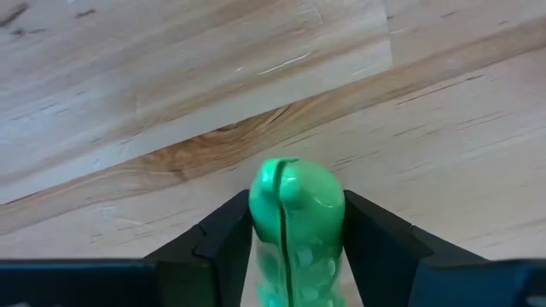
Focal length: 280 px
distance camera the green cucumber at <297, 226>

The depth is 8.2 cm.

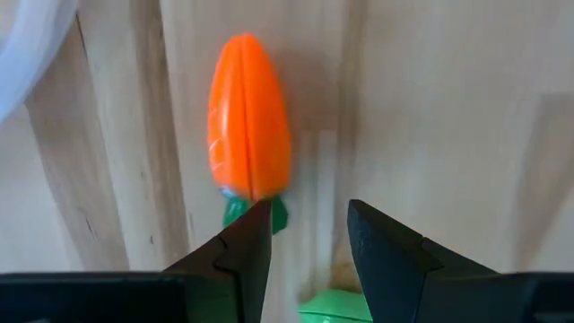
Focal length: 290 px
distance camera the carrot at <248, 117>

The depth is 11.4 cm.

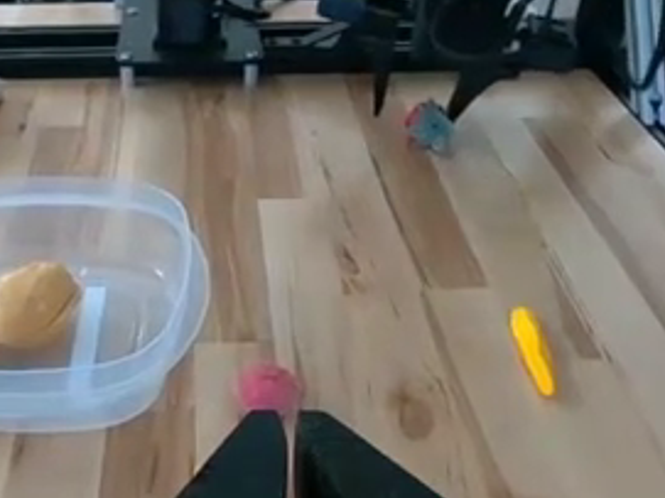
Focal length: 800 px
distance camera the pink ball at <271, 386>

The depth is 40.3 cm.

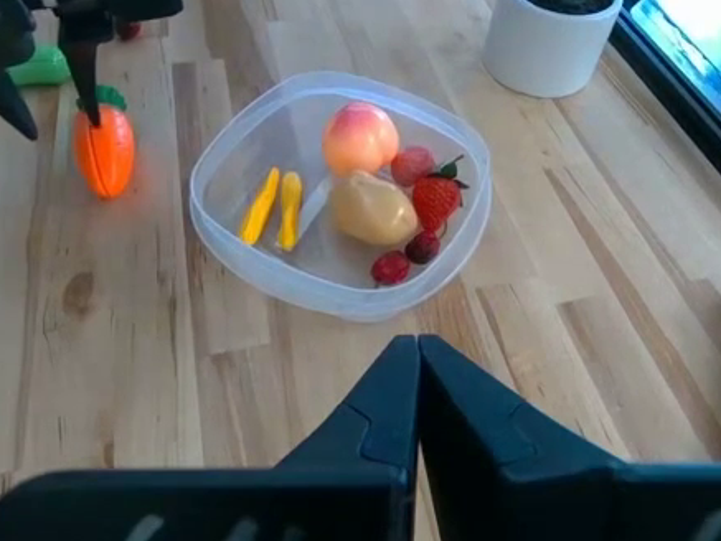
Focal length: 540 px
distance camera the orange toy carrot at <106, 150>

The depth is 35.5 cm.

